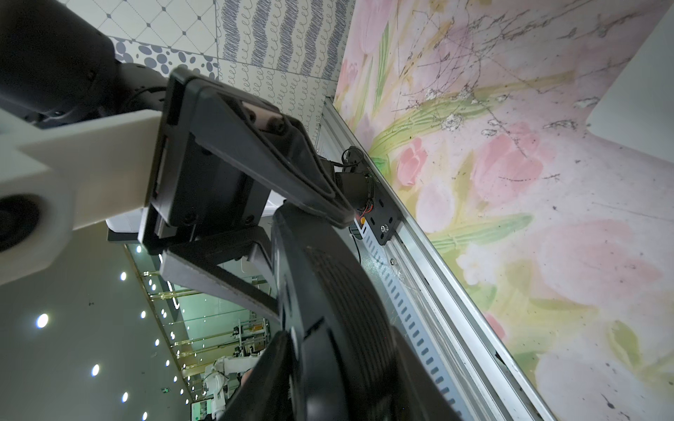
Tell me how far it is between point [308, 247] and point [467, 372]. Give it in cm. 29.1
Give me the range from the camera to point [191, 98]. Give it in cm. 10.5
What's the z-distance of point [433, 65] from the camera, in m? 0.301
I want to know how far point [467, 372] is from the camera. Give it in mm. 267
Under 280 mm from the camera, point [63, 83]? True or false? true
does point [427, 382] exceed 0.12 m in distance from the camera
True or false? false
